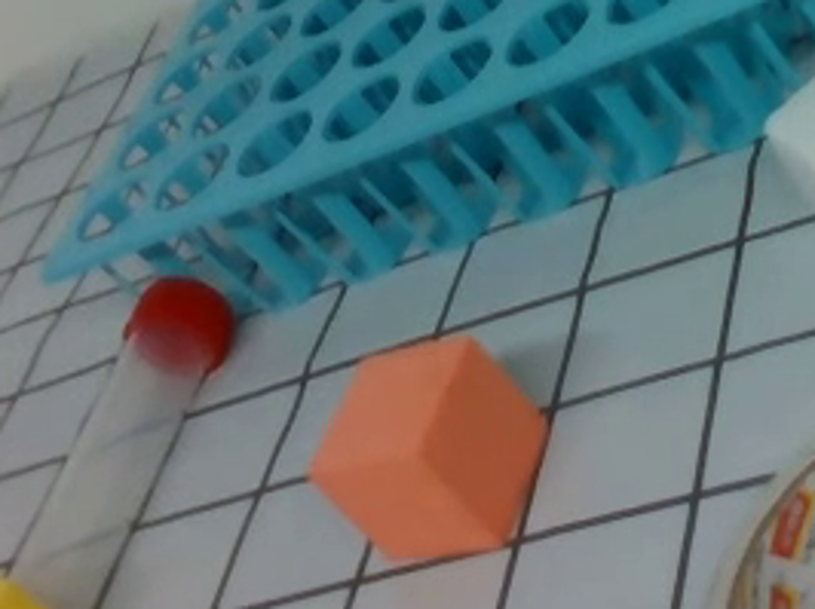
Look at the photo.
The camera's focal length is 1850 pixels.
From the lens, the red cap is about 21.1 in away.
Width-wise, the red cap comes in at 1.1 in.
